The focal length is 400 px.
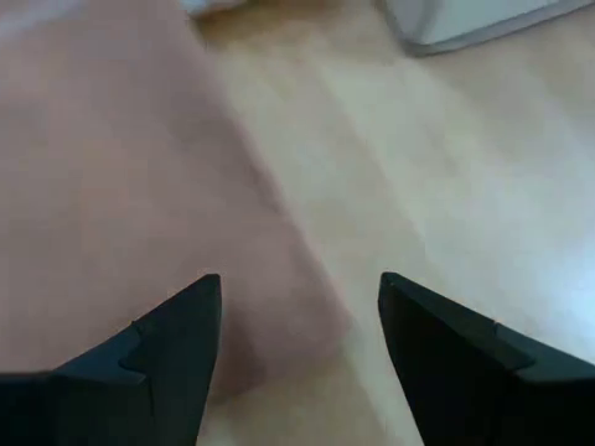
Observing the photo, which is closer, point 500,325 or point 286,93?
point 500,325

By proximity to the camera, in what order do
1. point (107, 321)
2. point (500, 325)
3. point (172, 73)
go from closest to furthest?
point (500, 325) → point (107, 321) → point (172, 73)

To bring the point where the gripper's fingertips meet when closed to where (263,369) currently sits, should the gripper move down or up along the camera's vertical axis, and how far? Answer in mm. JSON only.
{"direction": "down", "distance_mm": 28}

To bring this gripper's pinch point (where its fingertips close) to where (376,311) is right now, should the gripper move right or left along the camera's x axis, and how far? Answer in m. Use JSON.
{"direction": "right", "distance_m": 0.025}

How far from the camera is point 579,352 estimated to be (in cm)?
14.4

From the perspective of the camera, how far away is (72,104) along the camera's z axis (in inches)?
5.85

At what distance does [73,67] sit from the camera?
15.4 cm

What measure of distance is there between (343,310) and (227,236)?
48 mm

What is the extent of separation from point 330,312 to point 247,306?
0.092 ft

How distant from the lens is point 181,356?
68 mm

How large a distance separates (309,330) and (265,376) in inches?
0.80

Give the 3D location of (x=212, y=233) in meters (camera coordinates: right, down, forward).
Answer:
(-0.030, 0.004, 0.140)

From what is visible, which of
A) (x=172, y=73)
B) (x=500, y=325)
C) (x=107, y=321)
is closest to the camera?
(x=500, y=325)

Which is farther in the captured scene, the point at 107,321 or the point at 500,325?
the point at 107,321

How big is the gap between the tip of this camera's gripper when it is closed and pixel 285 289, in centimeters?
2.8

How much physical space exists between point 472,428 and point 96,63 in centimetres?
17.3

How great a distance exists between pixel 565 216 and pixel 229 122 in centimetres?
13.6

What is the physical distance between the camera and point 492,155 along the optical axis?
16.8 centimetres

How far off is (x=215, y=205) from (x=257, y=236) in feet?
0.063

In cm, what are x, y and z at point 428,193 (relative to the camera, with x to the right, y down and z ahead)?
(5.0, -1.1, 15.8)

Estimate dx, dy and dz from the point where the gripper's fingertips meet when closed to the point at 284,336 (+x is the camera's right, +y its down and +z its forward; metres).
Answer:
(-0.006, 0.018, 0.022)

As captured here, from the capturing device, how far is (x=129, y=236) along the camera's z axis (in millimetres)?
135

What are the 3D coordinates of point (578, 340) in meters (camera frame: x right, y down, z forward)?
(0.097, 0.041, 0.145)

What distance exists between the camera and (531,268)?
153 millimetres

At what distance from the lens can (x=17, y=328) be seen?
0.393ft

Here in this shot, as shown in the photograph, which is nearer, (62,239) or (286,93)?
(62,239)

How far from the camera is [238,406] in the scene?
0.123m
